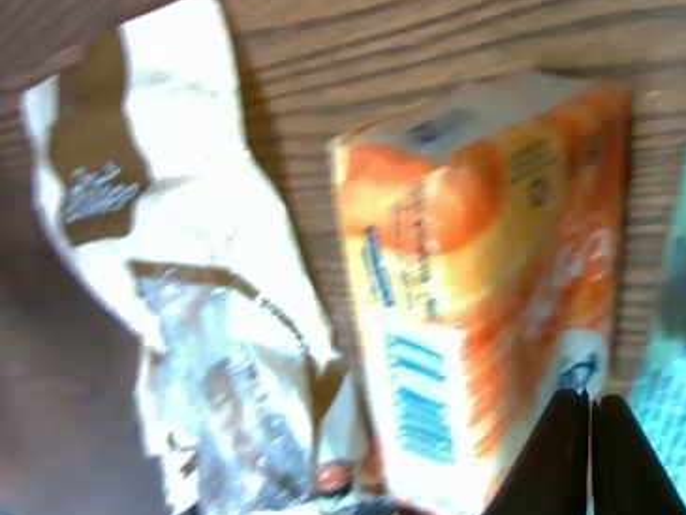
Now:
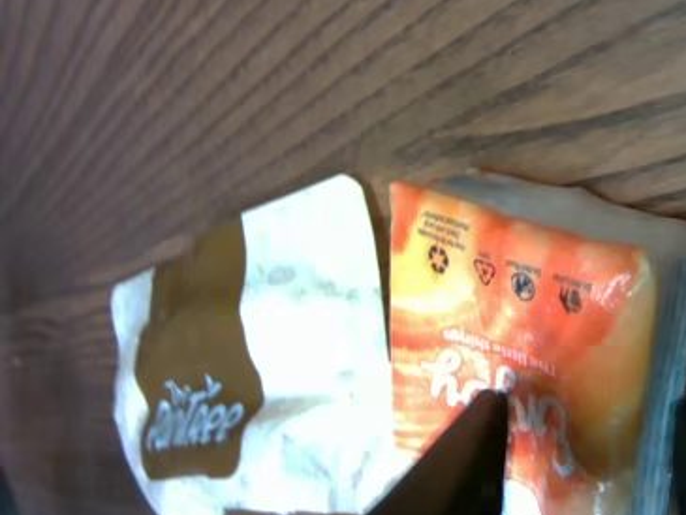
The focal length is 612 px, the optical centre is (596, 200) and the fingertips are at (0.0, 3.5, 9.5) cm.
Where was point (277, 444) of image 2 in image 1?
[161, 211]
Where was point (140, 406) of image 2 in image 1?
[57, 191]
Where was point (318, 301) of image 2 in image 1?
[188, 99]
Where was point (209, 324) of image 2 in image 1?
[102, 119]
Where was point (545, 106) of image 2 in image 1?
out of view
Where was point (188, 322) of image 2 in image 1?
[87, 118]
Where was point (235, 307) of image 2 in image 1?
[121, 104]
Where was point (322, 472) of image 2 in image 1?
[201, 234]
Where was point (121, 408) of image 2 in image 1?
[40, 195]
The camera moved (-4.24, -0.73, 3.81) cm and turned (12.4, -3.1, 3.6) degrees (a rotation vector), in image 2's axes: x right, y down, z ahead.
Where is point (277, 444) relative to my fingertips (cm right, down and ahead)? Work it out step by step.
Match in image 1: (161, 211)
Lens distortion: small
With the camera's turn undone = (161, 211) rotated by (-12.4, 3.1, -3.6) degrees = (202, 370)
Disparity in x = 202 - 277 = -75 px
Pixels from centre = 202 - 596 = -394 px
Depth = (focal length × move right - pixels from centre × move ahead) / disparity = (612 × (-4.24) - (-394) × 3.81) / (-75) = (-2594.88 - (-1501.14)) / (-75) = -1093.74 / (-75) = 14.6 cm
Right of the camera = (x - centre x) × depth / focal length = (277 - 596) × 14.6 / 612 = -7.6 cm
Down from the camera = (y - centre y) × depth / focal length = (444 - 200) × 14.6 / 612 = 5.8 cm
Offset = (right, down, depth) - fingertips = (-7.6, 5.8, 14.6) - (0.0, 3.5, 9.5) = (-7.6, 2.3, 5.1) cm
Between the fingers? no
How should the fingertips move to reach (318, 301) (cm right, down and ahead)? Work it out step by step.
Match in image 1: (188, 99)
Lens distortion: small
With the camera's turn undone = (188, 99) rotated by (-12.4, 3.1, -3.6) degrees = (236, 257)
Disparity in x = 236 - 318 = -82 px
Pixels from centre = 236 - 596 = -360 px
Depth = (focal length × move right - pixels from centre × move ahead) / disparity = (612 × (-4.24) - (-360) × 3.81) / (-82) = (-2594.88 - (-1371.6)) / (-82) = -1223.28 / (-82) = 14.9 cm
Right of the camera = (x - centre x) × depth / focal length = (318 - 596) × 14.9 / 612 = -6.8 cm
Down from the camera = (y - centre y) × depth / focal length = (301 - 200) × 14.9 / 612 = 2.5 cm
Offset = (right, down, depth) - fingertips = (-6.8, 2.5, 14.9) - (0.0, 3.5, 9.5) = (-6.8, -1.0, 5.4) cm
Between the fingers? no
